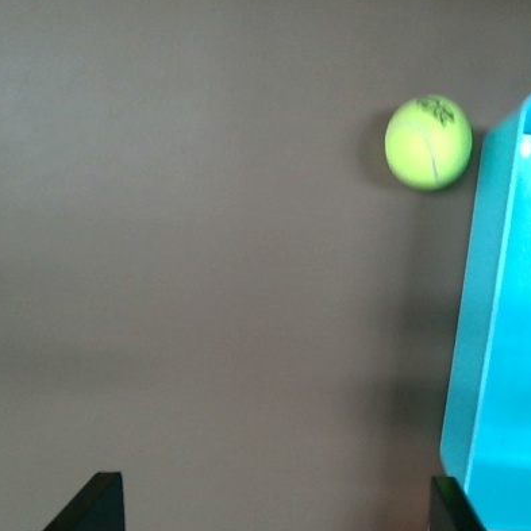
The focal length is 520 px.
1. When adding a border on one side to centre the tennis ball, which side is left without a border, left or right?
left
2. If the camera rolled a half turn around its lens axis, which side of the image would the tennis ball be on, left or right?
left
